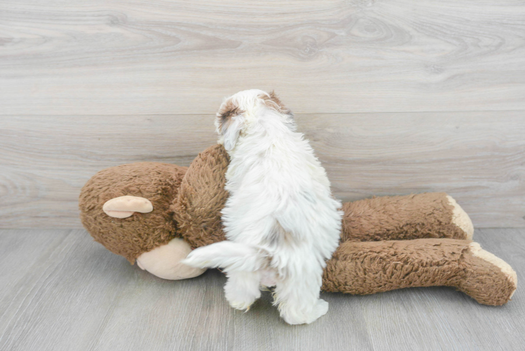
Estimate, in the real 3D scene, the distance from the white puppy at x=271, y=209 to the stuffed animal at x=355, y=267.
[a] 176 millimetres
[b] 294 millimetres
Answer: a
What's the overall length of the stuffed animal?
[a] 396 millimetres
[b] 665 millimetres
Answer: b
